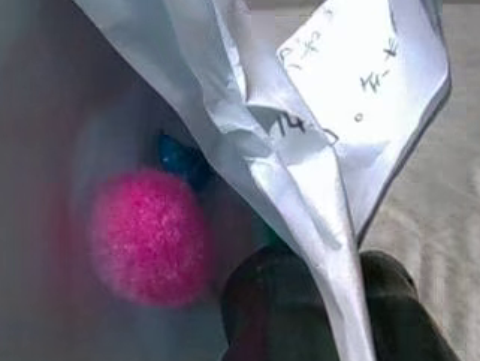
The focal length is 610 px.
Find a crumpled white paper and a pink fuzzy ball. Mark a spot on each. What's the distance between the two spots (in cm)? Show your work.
Crumpled white paper: pixel (244, 119), depth ≈ 8.5 cm
Pink fuzzy ball: pixel (148, 235), depth ≈ 9.7 cm
Difference in the image plane ≈ 2.3 cm
Depth difference = 9.7 − 8.5 = 1.2 cm
Straight-line distance = √(difference in the image plane² + depth difference²) = √(2.3² + 1.2²) = 2.6 cm
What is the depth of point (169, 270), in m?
0.10
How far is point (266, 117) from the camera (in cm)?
8.5
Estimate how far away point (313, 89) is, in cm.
11.7
